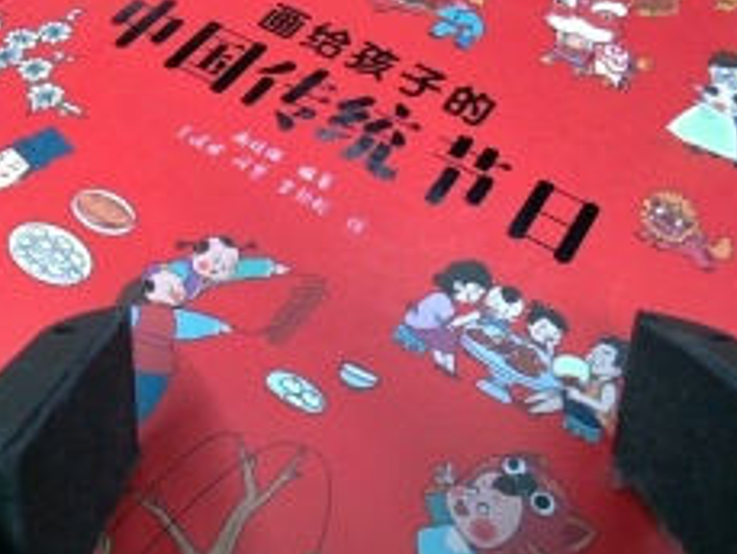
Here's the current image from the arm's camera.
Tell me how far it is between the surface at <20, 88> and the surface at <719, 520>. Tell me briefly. It's about 13.9 cm.
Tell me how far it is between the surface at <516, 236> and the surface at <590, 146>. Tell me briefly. It's about 2.7 cm.
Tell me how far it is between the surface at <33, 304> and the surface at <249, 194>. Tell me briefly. It's about 4.2 cm.
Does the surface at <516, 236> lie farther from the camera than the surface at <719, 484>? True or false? true
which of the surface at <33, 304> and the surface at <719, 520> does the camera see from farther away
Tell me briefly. The surface at <33, 304>, I'd say.
